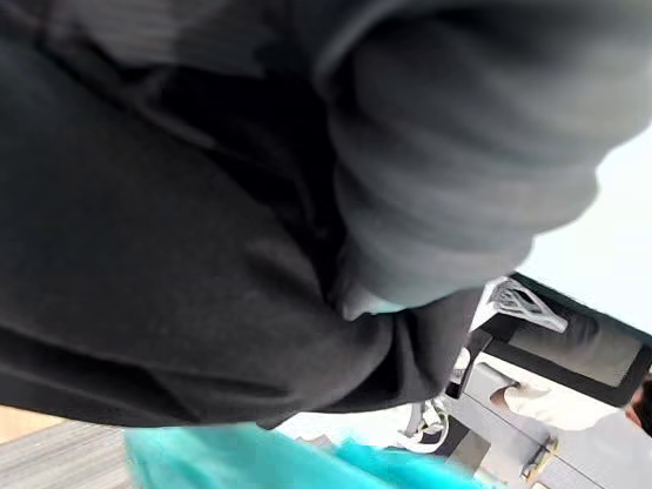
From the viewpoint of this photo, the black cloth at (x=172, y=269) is 73 mm away.
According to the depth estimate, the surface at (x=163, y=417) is 80 mm from the camera.
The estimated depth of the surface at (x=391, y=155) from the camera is 64 mm.
